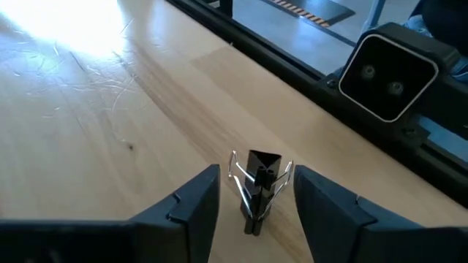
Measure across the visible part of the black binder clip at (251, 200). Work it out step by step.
Physical span ~ 4.0 cm
Endpoints: (244, 232), (264, 153)
Span in the image = sqrt((264 - 244)**2 + (232 - 153)**2) = 81 px
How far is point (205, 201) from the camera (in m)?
0.073
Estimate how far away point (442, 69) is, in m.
0.117
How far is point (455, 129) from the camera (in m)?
0.130
